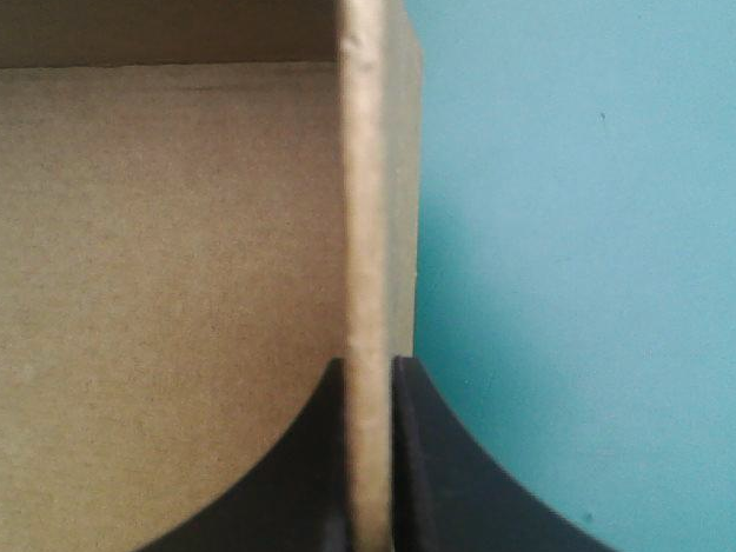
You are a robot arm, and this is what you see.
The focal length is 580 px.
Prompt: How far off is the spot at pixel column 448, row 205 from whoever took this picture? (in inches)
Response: I'd say 10.5 in.

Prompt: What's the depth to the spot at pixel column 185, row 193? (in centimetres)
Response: That's 17.5 cm.

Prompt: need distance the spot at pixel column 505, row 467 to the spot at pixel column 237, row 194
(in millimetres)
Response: Best guess: 167 mm.

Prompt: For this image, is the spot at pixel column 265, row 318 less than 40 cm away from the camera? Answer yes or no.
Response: Yes.

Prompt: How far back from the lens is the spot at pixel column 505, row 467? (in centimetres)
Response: The camera is 25.5 cm from the spot at pixel column 505, row 467.

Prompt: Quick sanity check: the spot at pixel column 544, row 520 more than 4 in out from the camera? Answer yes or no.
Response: No.

